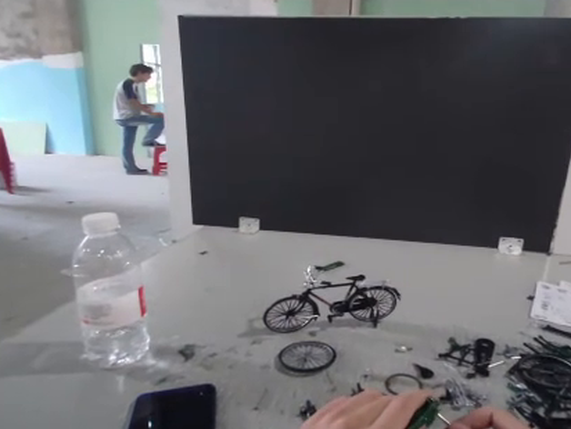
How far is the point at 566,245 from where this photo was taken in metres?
0.836

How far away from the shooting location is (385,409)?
0.320 m

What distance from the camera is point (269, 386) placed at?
48.8 cm

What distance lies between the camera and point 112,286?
1.788 feet

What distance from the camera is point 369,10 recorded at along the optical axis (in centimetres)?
476.9

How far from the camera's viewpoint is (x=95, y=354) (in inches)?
22.00

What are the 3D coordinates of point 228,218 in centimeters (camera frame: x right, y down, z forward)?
(-12.1, 0.6, 102.1)

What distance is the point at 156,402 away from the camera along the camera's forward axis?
598mm

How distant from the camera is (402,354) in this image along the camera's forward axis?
1.743 feet

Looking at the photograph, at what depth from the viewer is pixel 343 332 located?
589 millimetres
